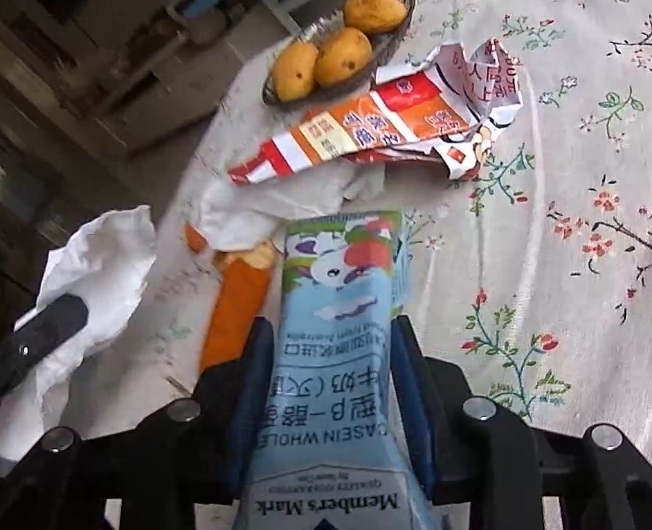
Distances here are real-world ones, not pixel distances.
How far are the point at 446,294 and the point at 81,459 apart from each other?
13.4 centimetres

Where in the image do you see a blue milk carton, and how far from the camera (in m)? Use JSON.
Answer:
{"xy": [336, 385], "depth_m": 0.095}

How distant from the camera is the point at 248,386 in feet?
0.30

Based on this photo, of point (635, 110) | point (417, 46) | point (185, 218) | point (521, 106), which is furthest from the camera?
point (185, 218)

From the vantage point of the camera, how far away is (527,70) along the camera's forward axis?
0.637 feet

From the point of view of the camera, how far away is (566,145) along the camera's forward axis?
15.7cm

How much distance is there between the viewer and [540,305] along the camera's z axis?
0.13 m

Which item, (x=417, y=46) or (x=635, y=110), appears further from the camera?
(x=417, y=46)

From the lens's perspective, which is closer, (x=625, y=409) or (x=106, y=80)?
(x=625, y=409)

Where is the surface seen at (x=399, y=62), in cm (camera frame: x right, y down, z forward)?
(5.3, -14.5, 27.9)

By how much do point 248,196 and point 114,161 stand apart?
10.314 feet

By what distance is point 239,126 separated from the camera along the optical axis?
1.246ft

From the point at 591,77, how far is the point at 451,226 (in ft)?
0.35

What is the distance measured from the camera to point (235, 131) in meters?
0.38

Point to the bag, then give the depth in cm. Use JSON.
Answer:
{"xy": [93, 274], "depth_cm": 17.2}

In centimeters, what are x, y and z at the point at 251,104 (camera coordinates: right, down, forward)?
(-7.3, -15.5, 39.1)

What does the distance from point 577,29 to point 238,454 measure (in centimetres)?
25.5

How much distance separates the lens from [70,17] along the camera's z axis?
196.0cm

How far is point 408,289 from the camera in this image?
0.567 feet
